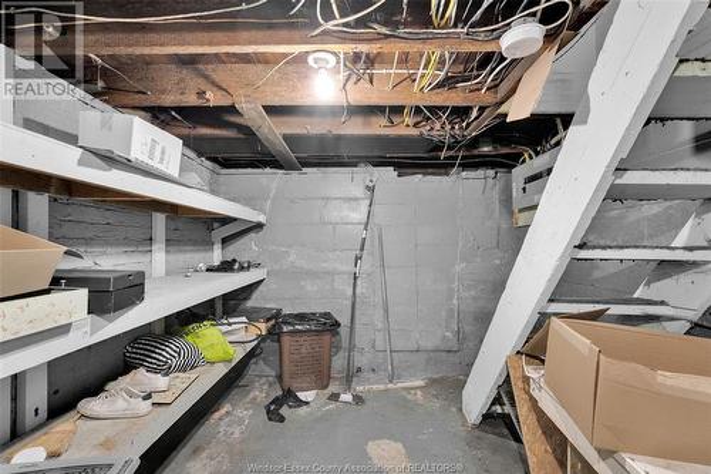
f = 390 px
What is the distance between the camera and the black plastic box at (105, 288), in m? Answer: About 1.236 metres.
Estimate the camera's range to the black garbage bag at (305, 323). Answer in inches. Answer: About 101.6 inches.
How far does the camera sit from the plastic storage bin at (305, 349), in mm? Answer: About 2588 millimetres.
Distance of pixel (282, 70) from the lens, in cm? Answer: About 167.1 centimetres.
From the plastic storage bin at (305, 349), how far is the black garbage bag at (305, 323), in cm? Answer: About 17.1 centimetres.
